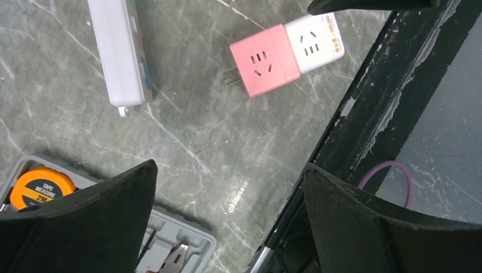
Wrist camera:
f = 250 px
(1) Taking max over x of the image's centre point and the white power strip at (112, 12), which would be picked, the centre or the object?
Solution: The centre.
(2) A scan reads the image's pixels row by row starting from the top. Which does it reach first, the white power strip at (112, 12) or the tape measure at (44, 185)?
Solution: The white power strip.
